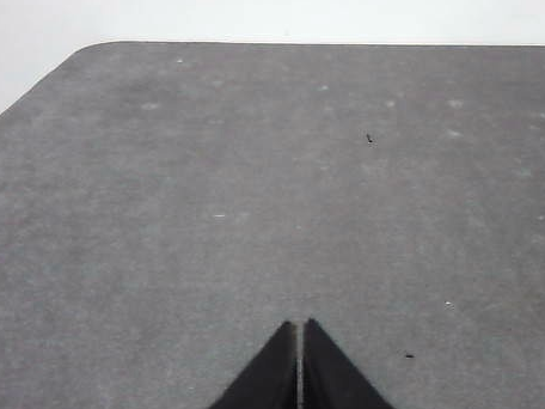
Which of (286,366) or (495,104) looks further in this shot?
(495,104)

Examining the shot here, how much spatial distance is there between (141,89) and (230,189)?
0.230 metres

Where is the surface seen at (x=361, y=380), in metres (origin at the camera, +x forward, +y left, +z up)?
(0.092, -0.015, -0.030)

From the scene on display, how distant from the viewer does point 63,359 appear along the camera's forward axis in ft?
0.890

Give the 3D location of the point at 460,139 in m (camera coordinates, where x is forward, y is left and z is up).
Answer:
(0.466, -0.164, 0.057)

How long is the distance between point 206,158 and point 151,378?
0.219 meters

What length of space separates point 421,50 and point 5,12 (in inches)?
20.46

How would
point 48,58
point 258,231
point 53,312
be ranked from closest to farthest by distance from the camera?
point 53,312, point 258,231, point 48,58

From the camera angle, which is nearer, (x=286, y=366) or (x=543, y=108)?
(x=286, y=366)

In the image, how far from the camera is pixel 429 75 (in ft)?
1.959

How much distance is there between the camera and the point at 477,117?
502 millimetres

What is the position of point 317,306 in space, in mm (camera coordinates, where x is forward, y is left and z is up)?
(297, -25, -56)

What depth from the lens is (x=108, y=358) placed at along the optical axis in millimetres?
271

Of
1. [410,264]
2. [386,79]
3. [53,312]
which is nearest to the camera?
[53,312]

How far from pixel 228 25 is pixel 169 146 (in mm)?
289

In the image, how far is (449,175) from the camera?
0.414 metres

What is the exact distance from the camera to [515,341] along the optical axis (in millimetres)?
272

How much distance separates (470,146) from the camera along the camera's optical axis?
1.492 feet

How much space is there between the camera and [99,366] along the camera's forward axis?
267 mm

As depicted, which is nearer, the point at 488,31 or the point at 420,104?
the point at 420,104

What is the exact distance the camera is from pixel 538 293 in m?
0.301

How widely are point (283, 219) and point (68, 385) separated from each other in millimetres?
167

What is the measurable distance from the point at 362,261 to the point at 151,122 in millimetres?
265
